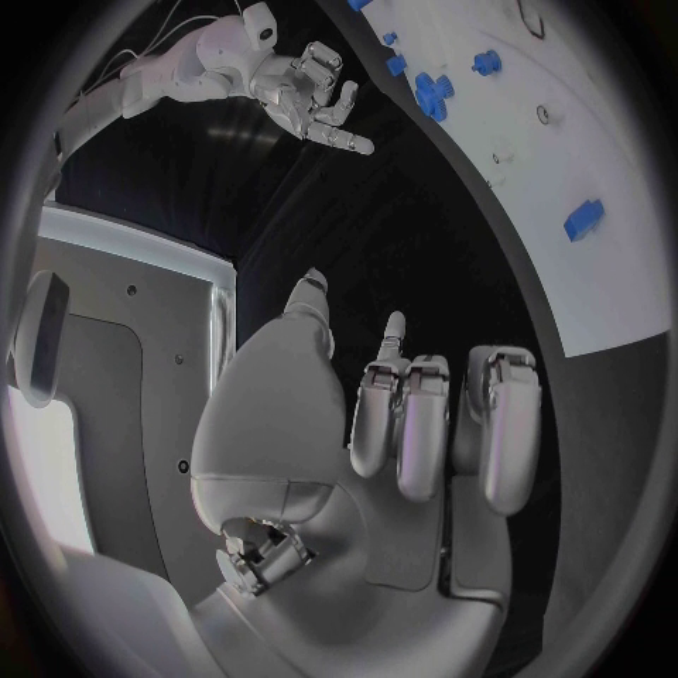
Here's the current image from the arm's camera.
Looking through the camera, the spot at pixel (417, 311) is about 45.2 cm away.
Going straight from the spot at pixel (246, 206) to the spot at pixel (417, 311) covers 140.6 cm.
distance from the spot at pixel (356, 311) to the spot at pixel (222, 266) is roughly 147.9 cm
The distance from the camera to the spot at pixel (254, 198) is 117.9 cm.
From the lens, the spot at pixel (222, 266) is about 145.8 cm away.
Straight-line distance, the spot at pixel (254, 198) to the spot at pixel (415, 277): 130.9 cm.
